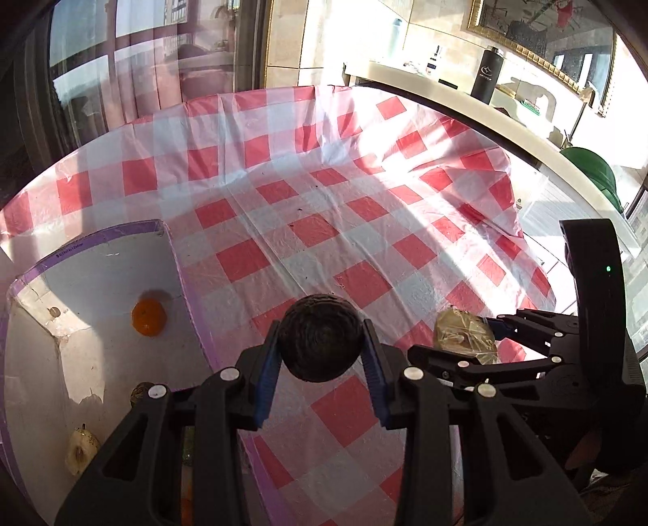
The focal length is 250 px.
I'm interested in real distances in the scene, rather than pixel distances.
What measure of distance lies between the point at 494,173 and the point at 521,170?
22.9 cm

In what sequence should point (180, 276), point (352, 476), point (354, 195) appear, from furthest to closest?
1. point (354, 195)
2. point (352, 476)
3. point (180, 276)

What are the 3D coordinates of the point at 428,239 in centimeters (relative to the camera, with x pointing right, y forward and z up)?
(17.5, 38.7, 4.5)

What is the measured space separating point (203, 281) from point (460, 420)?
0.296m

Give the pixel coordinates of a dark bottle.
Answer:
[488, 79]

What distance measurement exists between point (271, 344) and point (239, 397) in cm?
3.1

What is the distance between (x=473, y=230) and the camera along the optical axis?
1.402 feet

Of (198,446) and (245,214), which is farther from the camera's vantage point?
(245,214)

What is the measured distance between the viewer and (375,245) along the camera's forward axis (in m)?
0.358

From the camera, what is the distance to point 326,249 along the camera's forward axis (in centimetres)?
34.2

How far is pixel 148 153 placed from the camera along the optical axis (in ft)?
0.891

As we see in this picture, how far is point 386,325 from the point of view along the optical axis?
279 mm

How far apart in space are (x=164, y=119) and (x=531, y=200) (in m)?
0.864

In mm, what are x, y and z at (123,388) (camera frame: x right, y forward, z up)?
(-214, 180, -131)

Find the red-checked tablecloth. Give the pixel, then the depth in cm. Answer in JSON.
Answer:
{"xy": [316, 226], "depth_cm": 36.9}

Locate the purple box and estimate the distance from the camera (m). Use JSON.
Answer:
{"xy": [184, 291], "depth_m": 0.144}

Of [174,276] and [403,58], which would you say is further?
[403,58]

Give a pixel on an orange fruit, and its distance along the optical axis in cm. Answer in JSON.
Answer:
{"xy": [148, 318], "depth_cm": 20.9}

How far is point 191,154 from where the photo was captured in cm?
32.6

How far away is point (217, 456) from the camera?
43 millimetres

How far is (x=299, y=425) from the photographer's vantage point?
19.9 centimetres
